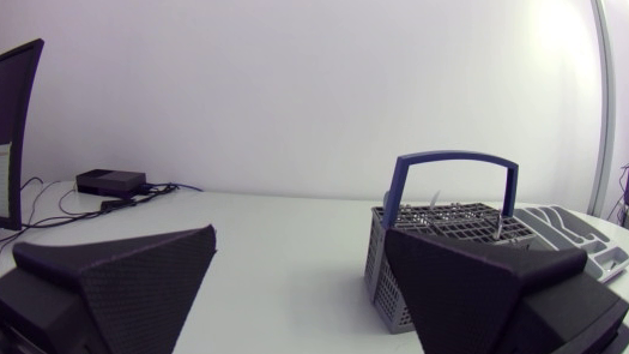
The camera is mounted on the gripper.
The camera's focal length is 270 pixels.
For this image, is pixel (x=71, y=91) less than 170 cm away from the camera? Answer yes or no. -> yes
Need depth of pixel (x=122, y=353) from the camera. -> 4.5 cm
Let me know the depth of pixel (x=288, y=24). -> 68.9 cm
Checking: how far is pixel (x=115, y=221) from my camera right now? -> 51.3 cm
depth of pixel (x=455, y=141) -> 78.3 cm
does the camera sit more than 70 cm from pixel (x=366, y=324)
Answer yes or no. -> no
